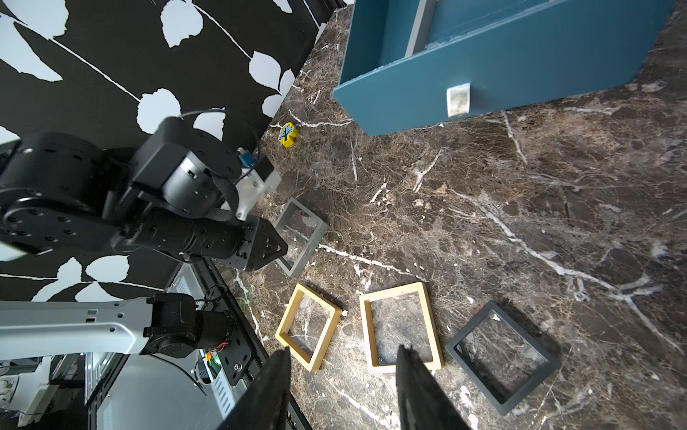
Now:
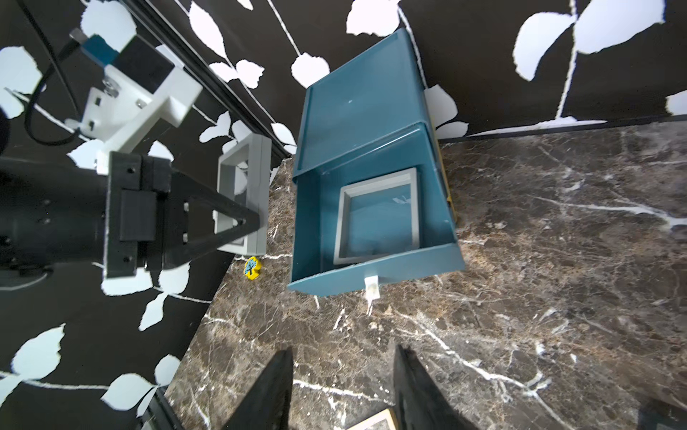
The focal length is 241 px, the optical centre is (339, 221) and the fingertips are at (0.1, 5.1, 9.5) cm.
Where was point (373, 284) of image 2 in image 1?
[461, 99]
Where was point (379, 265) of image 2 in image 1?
[485, 45]
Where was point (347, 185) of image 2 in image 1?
out of view
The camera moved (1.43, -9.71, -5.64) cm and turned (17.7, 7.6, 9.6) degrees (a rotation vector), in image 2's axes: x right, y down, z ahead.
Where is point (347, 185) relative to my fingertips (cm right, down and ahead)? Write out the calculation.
In image 1: out of view, so can't triangulate
Estimated depth ~ 34.5 cm
Right of the camera ~ 1.1 cm
Down from the camera ~ -4.7 cm
From the fingertips = (right, down, depth) - fingertips = (1.1, -4.7, 34.5) - (0.1, 5.1, 9.5) = (1.0, -9.8, 25.0) cm
Would closing now pinch that exact spot? no
